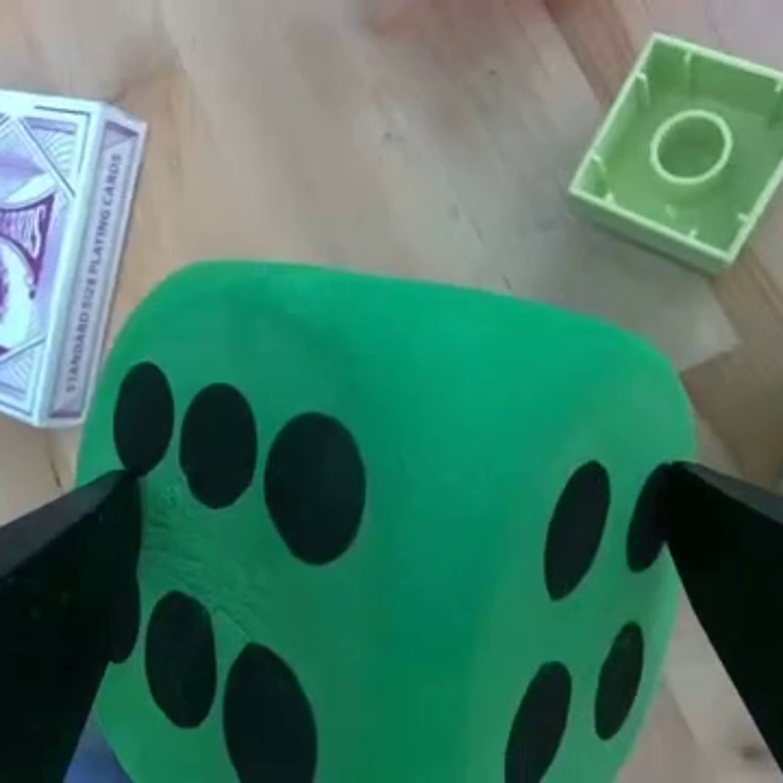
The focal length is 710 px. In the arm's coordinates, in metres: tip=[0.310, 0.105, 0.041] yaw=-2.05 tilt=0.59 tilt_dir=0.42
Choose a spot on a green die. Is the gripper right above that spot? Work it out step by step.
Green die: at (392, 436)
Going straight down, the gripper lands at: (421, 506)
Offset right in the picture ≈ 0.009 m, ignoring height (the point only appears left of the landing spot because of the viewpoint)
Offset up in the picture ≈ 0.014 m
Picture right, in the arm's axes = (cos(yaw), sin(yaw)) = (cos(-2.05), sin(-2.05)) = (-0.461, -0.887)
Picture up, in the arm's axes = (-sin(yaw), cos(yaw)) = (0.887, -0.461)
Move = offset right * picture right + offset up * picture up = 0.009 * (-0.461, -0.887) + 0.014 * (0.887, -0.461) = (0.008, -0.014) m
Goal = tip + move = (0.310, 0.105) + (0.008, -0.014) = (0.318, 0.091) m
Length of the move = sqrt(0.008^2 + (-0.014)^2) = 0.016 m
Lined up (within 0.02 m)? 0.016 < 0.02, so yes
